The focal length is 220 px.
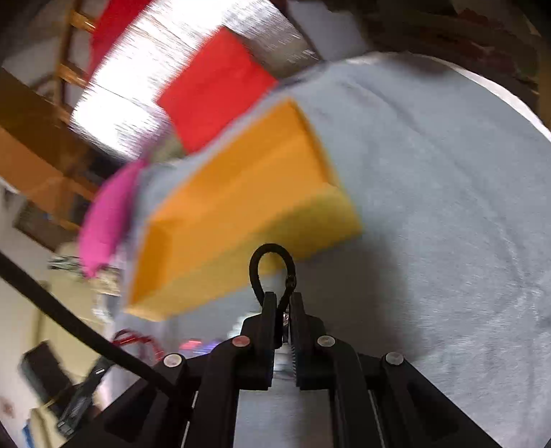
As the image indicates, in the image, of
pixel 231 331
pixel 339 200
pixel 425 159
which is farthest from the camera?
pixel 231 331

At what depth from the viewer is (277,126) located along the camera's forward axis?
0.965ft

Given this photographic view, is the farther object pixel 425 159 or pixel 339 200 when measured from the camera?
pixel 425 159

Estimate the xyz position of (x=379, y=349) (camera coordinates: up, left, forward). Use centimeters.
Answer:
(-8.7, -7.2, 12.4)

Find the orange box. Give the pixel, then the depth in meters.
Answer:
(240, 203), 0.316 meters

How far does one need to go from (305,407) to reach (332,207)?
0.16 m

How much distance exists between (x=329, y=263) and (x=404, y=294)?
71mm

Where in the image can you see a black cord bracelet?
[272, 271]

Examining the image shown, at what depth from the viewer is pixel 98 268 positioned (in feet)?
2.08

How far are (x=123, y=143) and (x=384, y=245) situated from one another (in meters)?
1.14

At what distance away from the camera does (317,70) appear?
1.399 ft

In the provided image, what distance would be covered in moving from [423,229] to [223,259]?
16.5 centimetres

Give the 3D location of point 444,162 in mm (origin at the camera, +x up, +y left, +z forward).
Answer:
(60, -152, 152)

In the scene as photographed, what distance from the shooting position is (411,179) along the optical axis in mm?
168

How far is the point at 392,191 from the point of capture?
17.5 centimetres

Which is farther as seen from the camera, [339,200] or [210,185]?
[210,185]

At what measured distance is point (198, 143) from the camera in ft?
2.24

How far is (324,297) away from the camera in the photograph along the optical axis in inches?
6.75

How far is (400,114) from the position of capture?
7.99 inches
